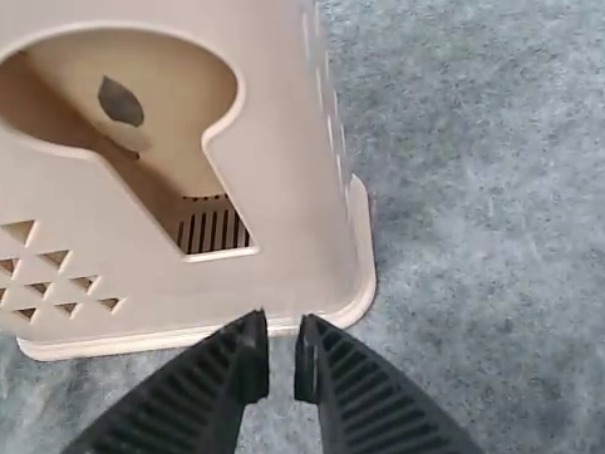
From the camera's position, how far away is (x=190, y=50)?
0.377ft

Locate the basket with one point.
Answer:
(146, 108)

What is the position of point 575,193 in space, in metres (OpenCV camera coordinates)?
(0.097, -0.012, 0.201)

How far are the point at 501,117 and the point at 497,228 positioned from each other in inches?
2.12

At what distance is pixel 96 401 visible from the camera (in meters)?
0.199

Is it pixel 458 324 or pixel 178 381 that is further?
pixel 458 324

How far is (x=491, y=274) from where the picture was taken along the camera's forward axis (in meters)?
0.192

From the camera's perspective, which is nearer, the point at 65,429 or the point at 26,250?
the point at 26,250

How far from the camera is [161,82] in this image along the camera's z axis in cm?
12.4

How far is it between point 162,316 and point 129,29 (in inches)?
4.52

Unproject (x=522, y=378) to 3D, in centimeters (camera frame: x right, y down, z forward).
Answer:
(6.7, 4.6, 17.2)

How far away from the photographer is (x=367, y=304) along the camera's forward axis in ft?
0.638

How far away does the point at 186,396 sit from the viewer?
100 millimetres

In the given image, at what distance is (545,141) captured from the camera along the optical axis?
0.216 m

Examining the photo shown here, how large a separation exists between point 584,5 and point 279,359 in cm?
20.6

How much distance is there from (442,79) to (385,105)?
2.8cm

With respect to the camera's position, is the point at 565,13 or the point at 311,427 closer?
the point at 311,427

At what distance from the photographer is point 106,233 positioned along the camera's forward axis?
0.154m
